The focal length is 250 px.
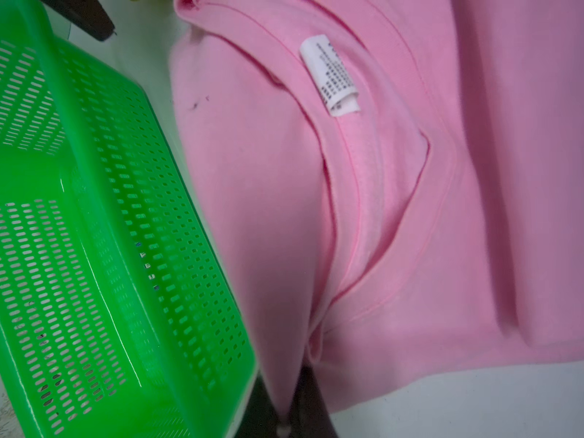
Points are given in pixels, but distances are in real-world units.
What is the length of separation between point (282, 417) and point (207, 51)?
0.127m

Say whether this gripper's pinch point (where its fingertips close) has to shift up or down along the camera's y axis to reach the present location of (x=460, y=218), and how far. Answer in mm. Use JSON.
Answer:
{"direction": "up", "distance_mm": 50}

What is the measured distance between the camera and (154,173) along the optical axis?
7.64 inches

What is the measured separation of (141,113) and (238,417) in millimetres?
237

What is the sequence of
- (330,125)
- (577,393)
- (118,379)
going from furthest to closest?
(118,379), (577,393), (330,125)

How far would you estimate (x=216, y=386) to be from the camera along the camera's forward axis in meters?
0.157

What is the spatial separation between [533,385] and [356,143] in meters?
0.173

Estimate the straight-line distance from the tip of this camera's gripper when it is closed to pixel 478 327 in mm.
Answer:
87

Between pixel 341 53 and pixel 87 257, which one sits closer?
pixel 341 53

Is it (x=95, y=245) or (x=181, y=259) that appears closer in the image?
(x=181, y=259)

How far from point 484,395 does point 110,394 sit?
0.359m

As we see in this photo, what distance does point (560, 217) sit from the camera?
0.301 feet

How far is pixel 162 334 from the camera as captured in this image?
0.441ft

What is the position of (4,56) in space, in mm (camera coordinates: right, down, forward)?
(-234, -124, 194)

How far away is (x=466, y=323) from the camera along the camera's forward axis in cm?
11.2

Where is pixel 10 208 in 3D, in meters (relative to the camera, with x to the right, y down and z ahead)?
(-0.325, -0.012, 0.277)

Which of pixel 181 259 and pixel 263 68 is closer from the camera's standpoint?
pixel 263 68

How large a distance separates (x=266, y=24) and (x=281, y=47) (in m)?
0.012

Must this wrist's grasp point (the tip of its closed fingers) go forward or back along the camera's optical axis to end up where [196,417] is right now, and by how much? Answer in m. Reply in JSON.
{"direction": "forward", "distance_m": 0.037}

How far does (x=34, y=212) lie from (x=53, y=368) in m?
0.170

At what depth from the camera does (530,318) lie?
0.321ft

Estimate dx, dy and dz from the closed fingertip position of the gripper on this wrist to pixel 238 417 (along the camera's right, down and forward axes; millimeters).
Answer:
(-34, 73, 67)

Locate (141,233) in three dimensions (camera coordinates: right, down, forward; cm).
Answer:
(-9.4, 0.9, 15.1)

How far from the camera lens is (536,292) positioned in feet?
0.315

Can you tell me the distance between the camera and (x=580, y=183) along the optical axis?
0.091m

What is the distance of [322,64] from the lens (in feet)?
0.293

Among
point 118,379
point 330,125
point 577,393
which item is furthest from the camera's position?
point 118,379
